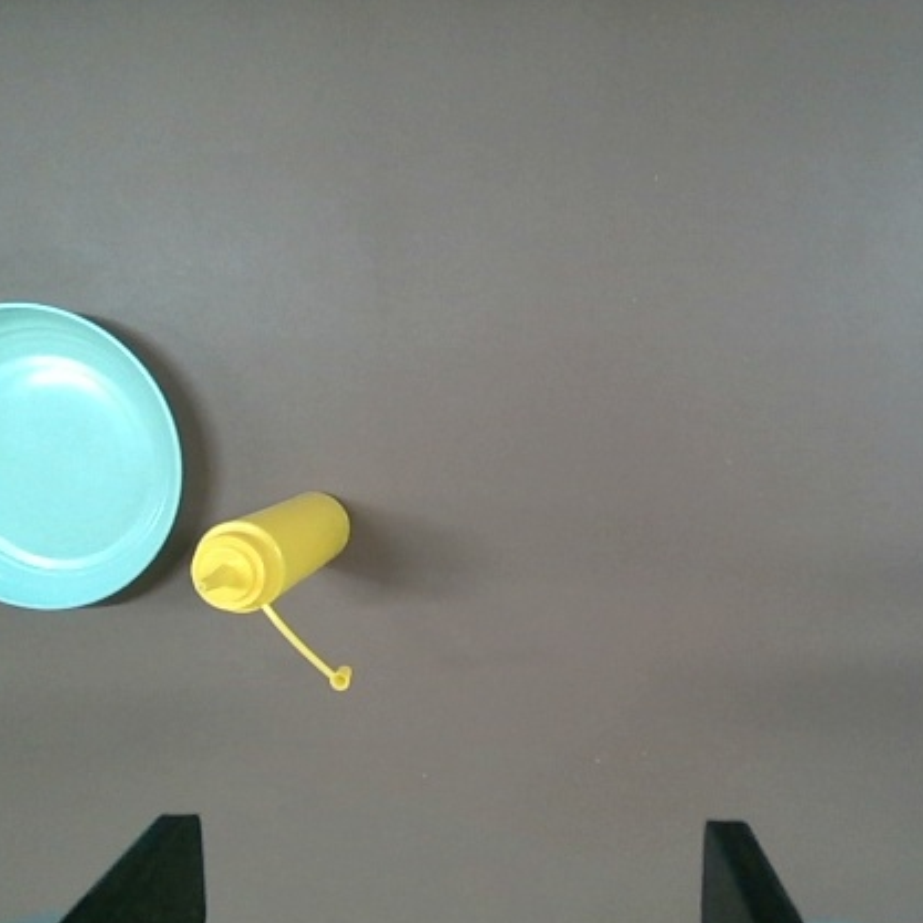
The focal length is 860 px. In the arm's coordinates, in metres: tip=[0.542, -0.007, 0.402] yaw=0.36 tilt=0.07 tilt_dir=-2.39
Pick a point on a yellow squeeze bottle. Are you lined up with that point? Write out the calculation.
Yellow squeeze bottle: at (262, 552)
Where the gripper would land: (537, 530)
Error right in the picture ≈ -0.133 m
Error up in the picture ≈ 0.010 m, ignoring height (the point only appears below the landing spot because of the viewpoint)
Picture right, in the arm's axes = (cos(yaw), sin(yaw)) = (cos(0.36), sin(0.36)) = (0.936, 0.352)
Picture up, in the arm's axes = (-sin(yaw), cos(yaw)) = (-0.352, 0.936)
Move = error right · picture right + error up · picture up = -0.133 · (0.936, 0.352) + 0.010 · (-0.352, 0.936) = (-0.128, -0.037) m
Goal = tip + move = (0.542, -0.007) + (-0.128, -0.037) = (0.414, -0.044) m
Distance to move = √((-0.128)² + (-0.037)²) = 0.133 m
Lined up (within 0.02 m)? 0.133 ≥ 0.02, so no
